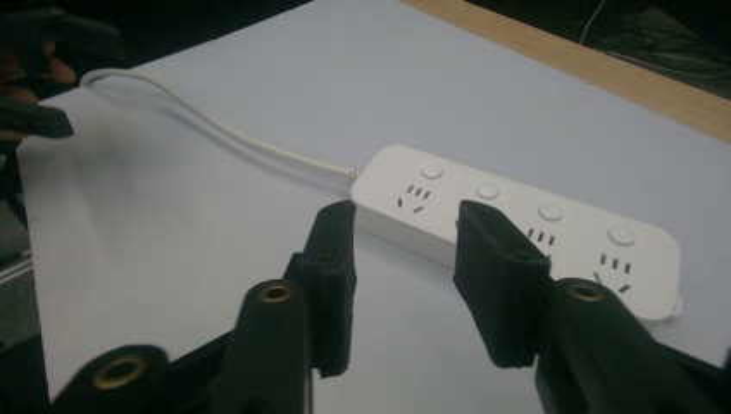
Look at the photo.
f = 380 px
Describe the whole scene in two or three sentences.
A white power strip with four round buttons and several sockets lies on a pale tabletop, its white cable running off towards the upper left. Two dark gripper jaws reach in from the bottom of the view, and part of another dark gripper-like device with a hand near it shows at the upper left. A wood-coloured strip runs along the far edge at the upper right, with some loose cables in the dark background beyond.
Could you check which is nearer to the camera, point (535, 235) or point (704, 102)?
point (535, 235)
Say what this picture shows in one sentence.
A dark two-jawed gripper is held open in front of a white power strip on a pale table.
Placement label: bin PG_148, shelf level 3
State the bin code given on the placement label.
PG_148
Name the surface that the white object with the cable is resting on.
A pale tabletop
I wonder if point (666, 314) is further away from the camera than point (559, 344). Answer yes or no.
yes
